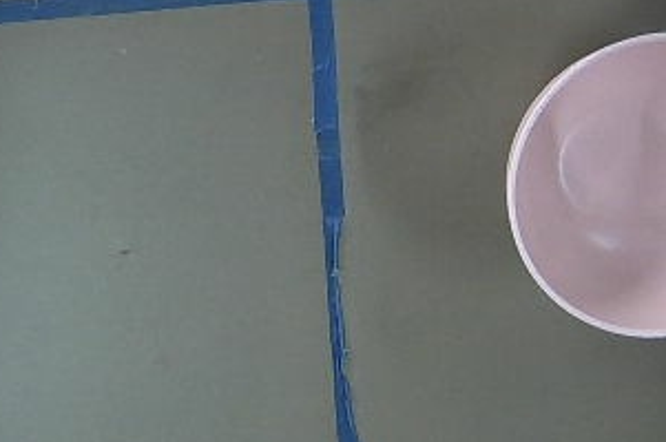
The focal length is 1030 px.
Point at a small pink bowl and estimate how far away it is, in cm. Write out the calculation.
Location: (662, 169)
Edges: (662, 34), (662, 334)
Size in pixels = 334 − 34 = 300 px
True size ≈ 11.7 cm
Distance = focal length × true size ÷ size in pixels = 1030 × 11.7 ÷ 300 = 40.2 cm
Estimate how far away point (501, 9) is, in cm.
42.6
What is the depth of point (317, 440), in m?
0.463
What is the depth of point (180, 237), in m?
0.443
